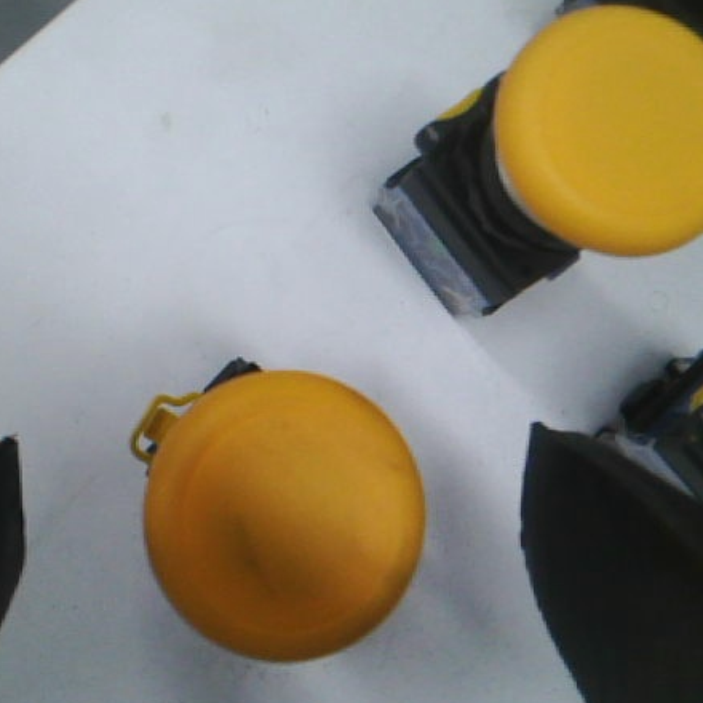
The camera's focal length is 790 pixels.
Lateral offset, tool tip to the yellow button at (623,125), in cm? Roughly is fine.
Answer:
Right 5 cm
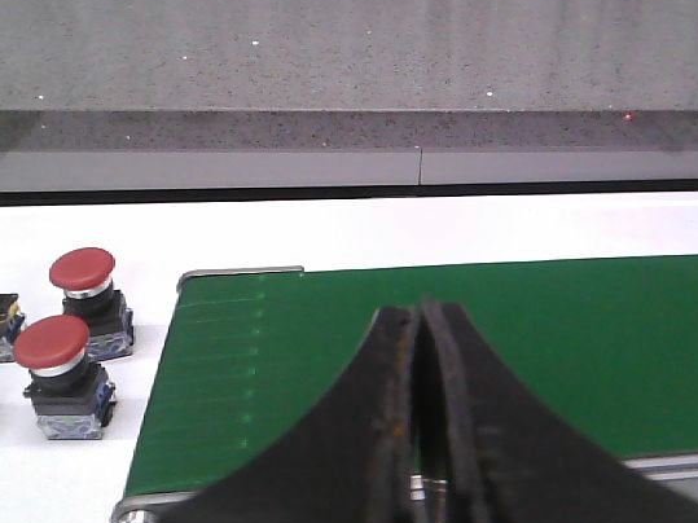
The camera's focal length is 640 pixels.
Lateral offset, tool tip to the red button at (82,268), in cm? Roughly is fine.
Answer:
Left 21 cm
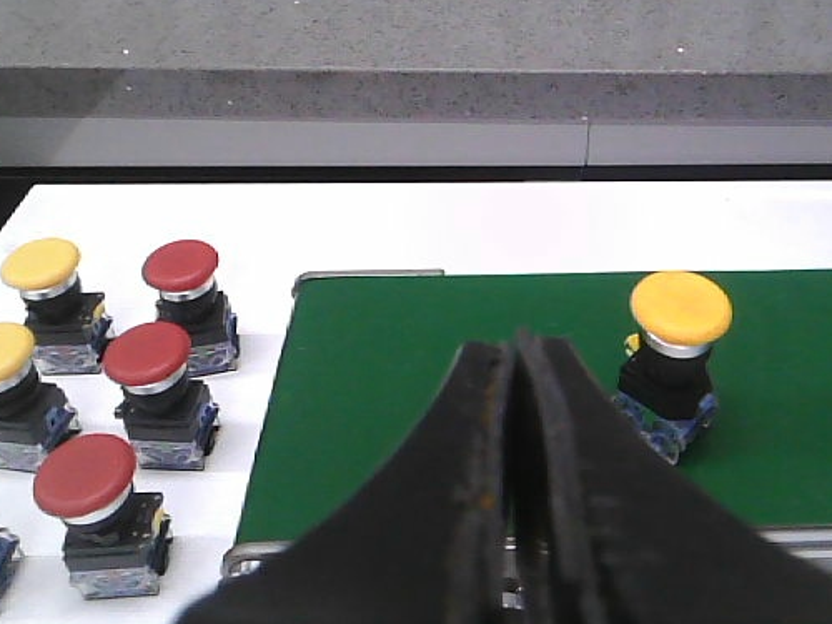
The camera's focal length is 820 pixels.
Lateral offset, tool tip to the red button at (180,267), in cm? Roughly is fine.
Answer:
Left 17 cm
